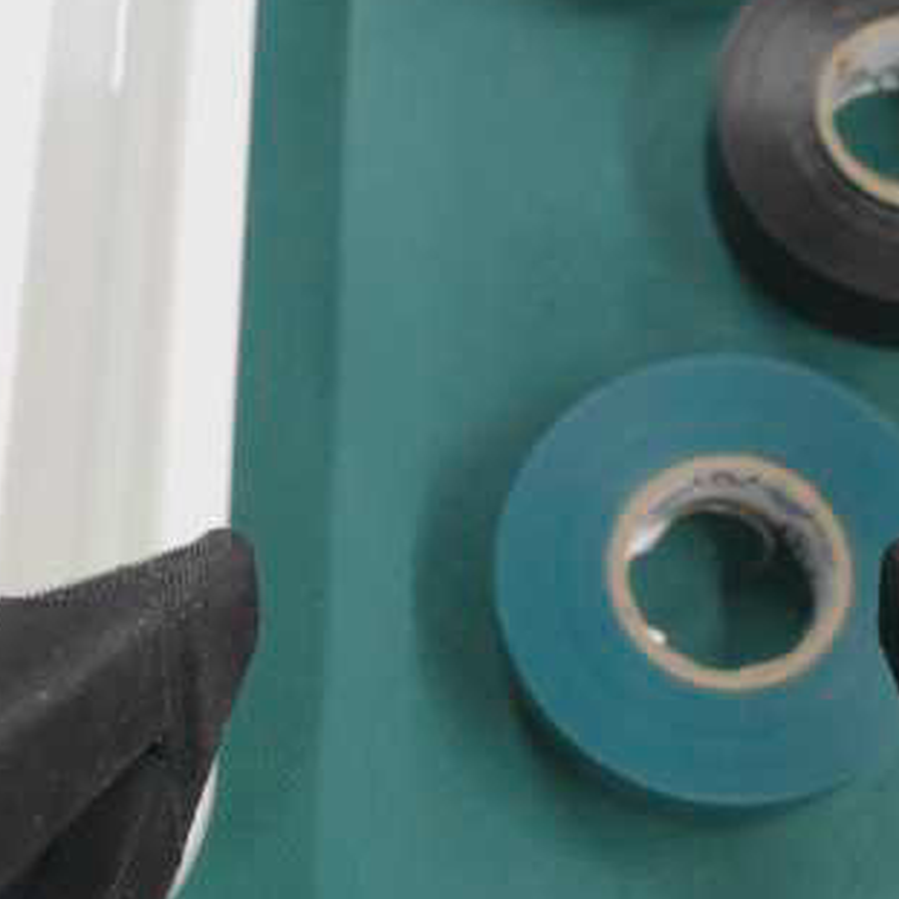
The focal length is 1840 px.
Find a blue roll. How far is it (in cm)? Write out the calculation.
Location: (750, 440)
Opposite edges: (673, 797), (746, 358)
Size in pixels = √((746 - 673)² + (797 - 358)²) = 445 px
Actual size ≈ 7.1 cm
Distance = focal length × actual size / size in pixels = 1840 × 7.1 / 445 = 29.4 cm
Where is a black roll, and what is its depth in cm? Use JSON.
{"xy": [891, 261], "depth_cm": 29.7}
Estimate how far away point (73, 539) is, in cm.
29.2
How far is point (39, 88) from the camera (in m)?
0.319
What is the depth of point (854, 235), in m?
0.299
